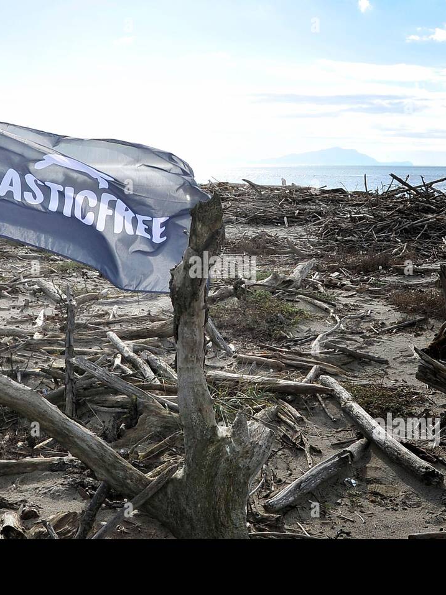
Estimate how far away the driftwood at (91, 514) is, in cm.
419.1
